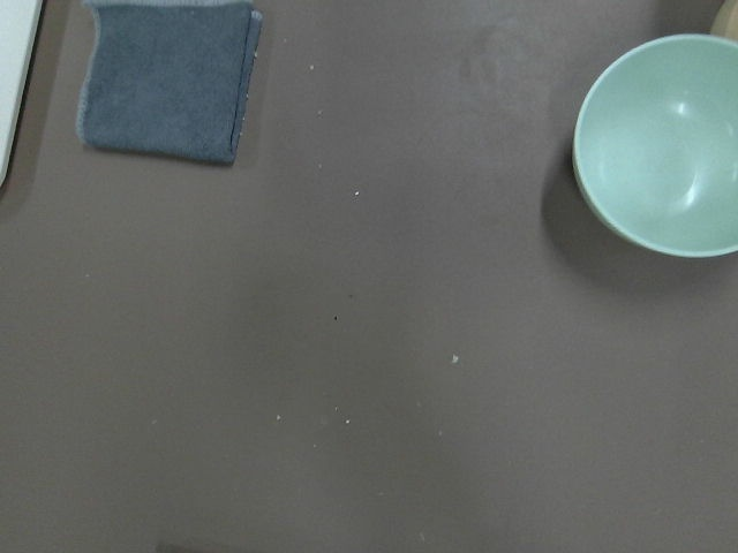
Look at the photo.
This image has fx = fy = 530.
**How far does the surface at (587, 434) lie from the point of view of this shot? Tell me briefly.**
The estimated depth of the surface at (587, 434) from the camera is 36.1 cm.

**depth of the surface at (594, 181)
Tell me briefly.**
The estimated depth of the surface at (594, 181) from the camera is 34.2 cm.

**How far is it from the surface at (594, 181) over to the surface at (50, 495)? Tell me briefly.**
The distance of the surface at (594, 181) from the surface at (50, 495) is about 45.0 cm.

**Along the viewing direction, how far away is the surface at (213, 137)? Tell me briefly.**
In camera coordinates, the surface at (213, 137) has a depth of 39.1 cm.

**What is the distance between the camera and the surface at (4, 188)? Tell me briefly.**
The z-distance from the camera to the surface at (4, 188) is 41.8 cm.

